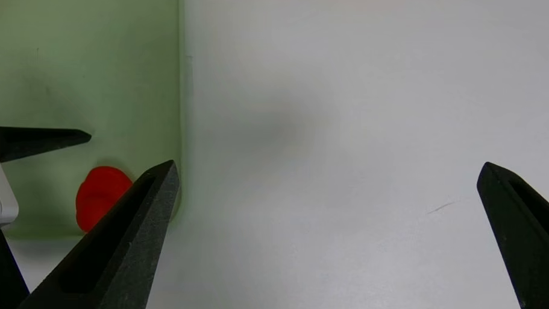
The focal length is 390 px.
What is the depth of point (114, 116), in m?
0.303
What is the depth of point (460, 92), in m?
0.308
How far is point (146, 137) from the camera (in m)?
0.303
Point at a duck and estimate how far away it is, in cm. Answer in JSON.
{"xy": [97, 195], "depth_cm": 28.0}
